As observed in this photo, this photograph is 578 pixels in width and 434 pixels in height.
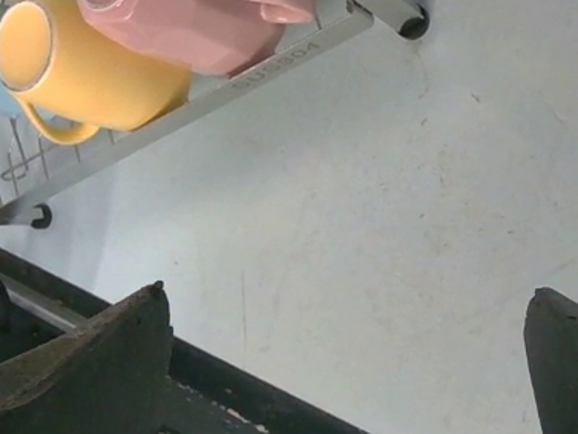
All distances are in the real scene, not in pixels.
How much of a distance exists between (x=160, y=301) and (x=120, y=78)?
0.31m

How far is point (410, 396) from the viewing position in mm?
449

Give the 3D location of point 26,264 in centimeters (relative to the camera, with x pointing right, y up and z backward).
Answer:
(-24.3, -4.5, -64.4)

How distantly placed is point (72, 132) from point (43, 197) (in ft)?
0.24

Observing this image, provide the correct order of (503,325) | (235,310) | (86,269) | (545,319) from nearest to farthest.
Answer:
1. (545,319)
2. (503,325)
3. (235,310)
4. (86,269)

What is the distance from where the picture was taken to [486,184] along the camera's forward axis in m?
0.42

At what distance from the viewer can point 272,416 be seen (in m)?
0.51

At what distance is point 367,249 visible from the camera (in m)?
0.46

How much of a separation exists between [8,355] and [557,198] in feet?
1.50

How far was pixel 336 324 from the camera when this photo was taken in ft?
1.56

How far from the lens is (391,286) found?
453 mm

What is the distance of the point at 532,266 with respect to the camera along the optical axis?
404 mm

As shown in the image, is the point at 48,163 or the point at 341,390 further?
the point at 48,163

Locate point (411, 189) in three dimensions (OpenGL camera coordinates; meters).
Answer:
(0.084, 0.019, -0.444)

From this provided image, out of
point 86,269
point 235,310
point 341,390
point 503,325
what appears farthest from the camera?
point 86,269

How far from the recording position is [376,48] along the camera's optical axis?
0.46 m

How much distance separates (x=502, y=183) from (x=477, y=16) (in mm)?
109

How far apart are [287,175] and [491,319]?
180mm

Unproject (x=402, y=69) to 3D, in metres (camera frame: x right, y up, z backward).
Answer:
(0.078, 0.100, -0.445)

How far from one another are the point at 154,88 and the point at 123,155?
78mm

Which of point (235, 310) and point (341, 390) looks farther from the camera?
point (235, 310)

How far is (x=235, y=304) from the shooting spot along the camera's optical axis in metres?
0.52

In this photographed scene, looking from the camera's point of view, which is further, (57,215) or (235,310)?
(57,215)
